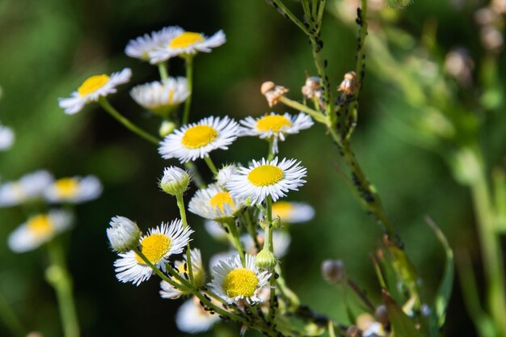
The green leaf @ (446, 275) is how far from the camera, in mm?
~237 mm
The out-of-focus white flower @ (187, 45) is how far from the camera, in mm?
~240 mm
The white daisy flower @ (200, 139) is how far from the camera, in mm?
~220 mm
